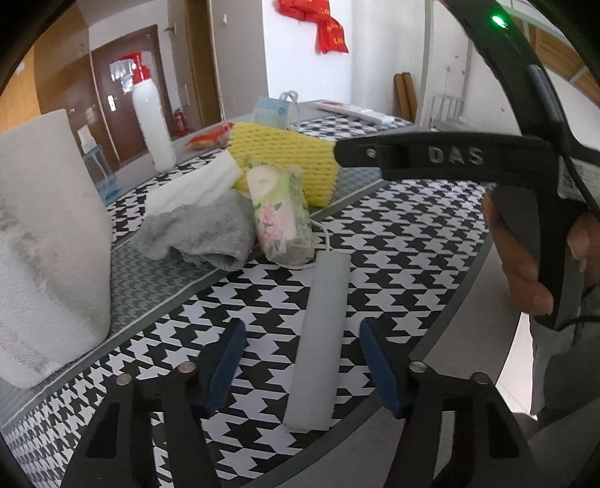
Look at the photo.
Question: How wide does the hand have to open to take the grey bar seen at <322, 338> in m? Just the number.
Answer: 0.022

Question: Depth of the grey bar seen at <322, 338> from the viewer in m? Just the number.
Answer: 0.115

